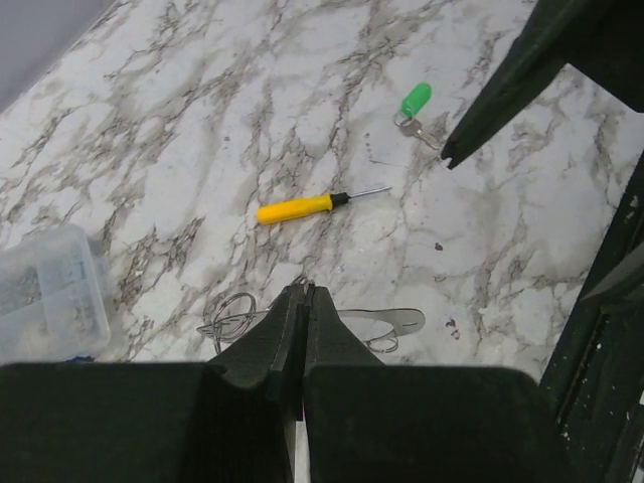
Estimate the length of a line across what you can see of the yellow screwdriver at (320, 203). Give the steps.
True size ≈ 14.7 cm
Endpoints: (257, 217), (390, 189)
Apparent size = sqrt((390 - 257)^2 + (217 - 189)^2) = 136 px
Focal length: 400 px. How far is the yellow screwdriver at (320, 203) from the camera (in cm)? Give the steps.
Depth = focal length * true size / apparent size = 400 * 14.7 / 136 = 43.2 cm
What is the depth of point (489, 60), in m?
0.485
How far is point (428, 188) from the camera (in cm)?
43.3
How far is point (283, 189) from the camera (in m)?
0.445
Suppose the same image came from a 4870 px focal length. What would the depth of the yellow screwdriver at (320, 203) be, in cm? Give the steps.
Depth = focal length * true size / apparent size = 4870 * 14.7 / 136 = 526.4 cm
